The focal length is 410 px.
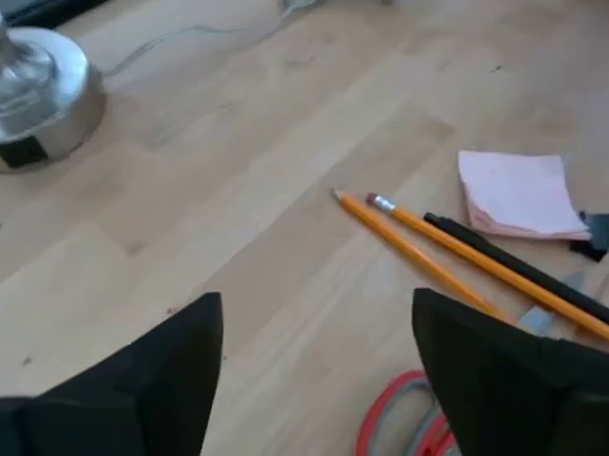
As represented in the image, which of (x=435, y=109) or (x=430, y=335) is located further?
(x=435, y=109)

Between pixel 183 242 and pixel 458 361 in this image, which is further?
pixel 183 242

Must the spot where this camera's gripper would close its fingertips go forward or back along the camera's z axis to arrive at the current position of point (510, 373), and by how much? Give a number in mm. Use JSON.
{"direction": "back", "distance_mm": 40}

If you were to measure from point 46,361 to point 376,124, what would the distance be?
284 mm

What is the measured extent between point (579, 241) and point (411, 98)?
6.54 inches

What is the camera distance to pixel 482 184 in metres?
0.307

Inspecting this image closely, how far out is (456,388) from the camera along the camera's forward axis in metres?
0.087

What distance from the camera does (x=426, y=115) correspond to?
1.132 ft

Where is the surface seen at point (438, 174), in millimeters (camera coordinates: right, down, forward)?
(99, -40, 314)

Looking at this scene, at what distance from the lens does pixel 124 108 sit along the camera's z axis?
1.080ft

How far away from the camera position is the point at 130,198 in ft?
0.936

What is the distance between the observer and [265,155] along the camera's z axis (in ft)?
1.028

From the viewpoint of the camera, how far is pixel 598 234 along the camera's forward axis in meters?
0.283

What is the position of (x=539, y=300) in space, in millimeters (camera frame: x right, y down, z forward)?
(145, 45, 262)

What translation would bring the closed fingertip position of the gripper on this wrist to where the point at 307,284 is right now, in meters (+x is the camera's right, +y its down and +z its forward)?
(-0.001, 0.015, 0.151)

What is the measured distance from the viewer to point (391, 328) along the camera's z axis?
251 millimetres

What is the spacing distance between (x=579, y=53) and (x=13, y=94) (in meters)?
0.480

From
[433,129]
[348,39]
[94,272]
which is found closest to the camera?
[94,272]

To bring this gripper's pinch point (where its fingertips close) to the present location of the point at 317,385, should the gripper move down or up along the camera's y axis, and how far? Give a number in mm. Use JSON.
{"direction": "down", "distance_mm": 68}

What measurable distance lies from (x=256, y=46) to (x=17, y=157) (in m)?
0.223

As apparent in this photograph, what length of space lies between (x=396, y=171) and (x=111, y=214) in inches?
8.22

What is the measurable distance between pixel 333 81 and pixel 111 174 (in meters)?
0.200

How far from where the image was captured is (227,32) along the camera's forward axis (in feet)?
1.270

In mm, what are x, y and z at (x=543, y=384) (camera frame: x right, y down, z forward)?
(35, 23, 63)

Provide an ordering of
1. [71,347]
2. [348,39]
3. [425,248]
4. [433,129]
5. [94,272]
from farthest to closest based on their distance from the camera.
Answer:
[348,39]
[433,129]
[425,248]
[94,272]
[71,347]

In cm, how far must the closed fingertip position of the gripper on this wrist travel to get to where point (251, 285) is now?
15.3
